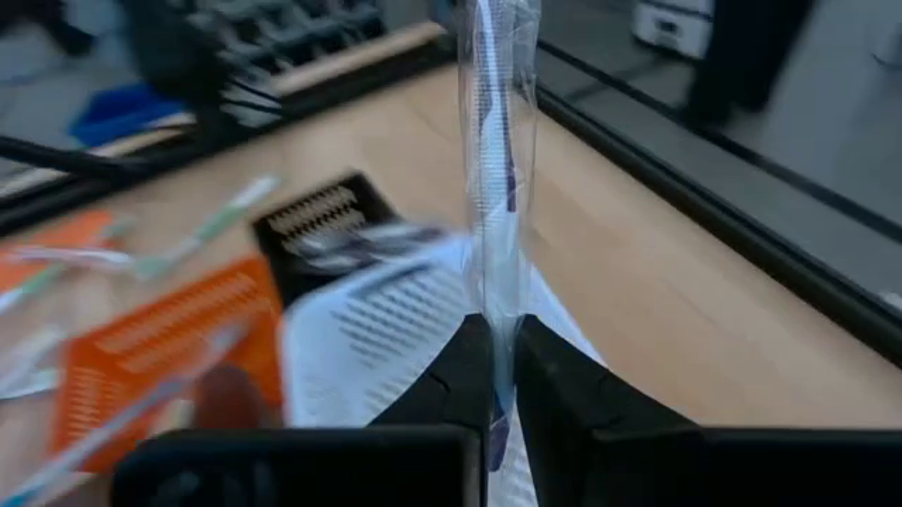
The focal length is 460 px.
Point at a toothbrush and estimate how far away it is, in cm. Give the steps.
Location: (151, 266)
Edges: (137, 276), (277, 180)
Apparent size = √((277 − 137)² + (276 − 180)²) = 170 px
Real size ≈ 17.6 cm
Distance from the camera = focal length × real size ÷ apparent size = 460 × 17.6 ÷ 170 = 47.6 cm
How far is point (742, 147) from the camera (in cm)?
173.2
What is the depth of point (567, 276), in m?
0.357
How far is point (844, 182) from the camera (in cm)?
151.5
